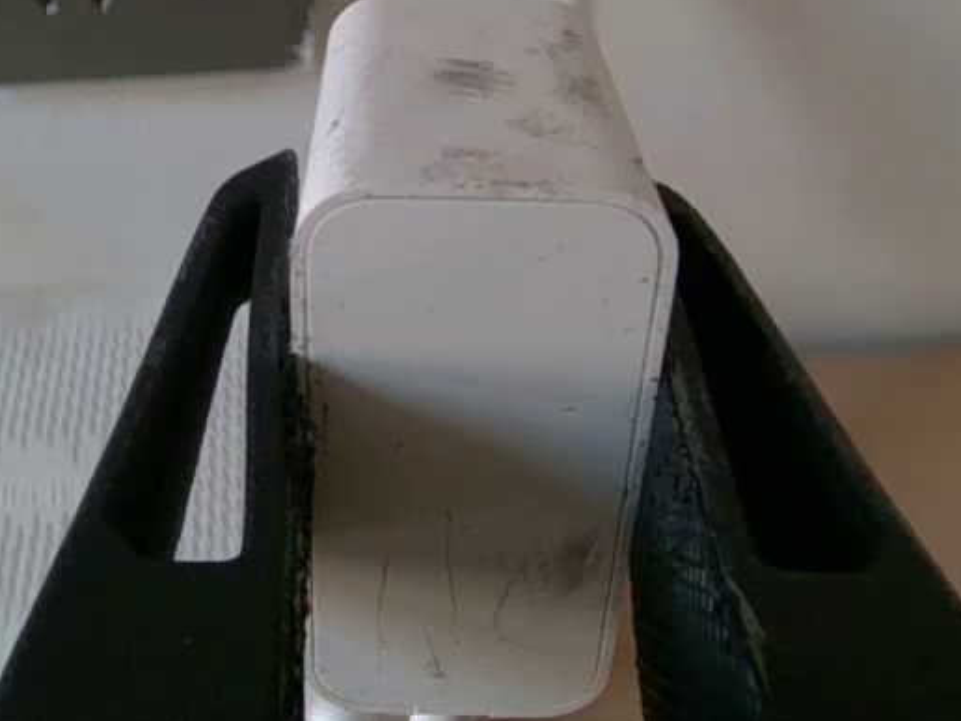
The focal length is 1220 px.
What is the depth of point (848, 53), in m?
0.277
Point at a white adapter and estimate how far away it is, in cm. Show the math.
Pixel: (481, 226)
Edges: (302, 356), (660, 356)
Apparent size = 660 - 302 = 358 px
Actual size ~ 2.7 cm
Depth = focal length * actual size / apparent size = 1220 * 2.7 / 358 = 9.2 cm
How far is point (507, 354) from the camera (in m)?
0.093
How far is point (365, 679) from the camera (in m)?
0.114
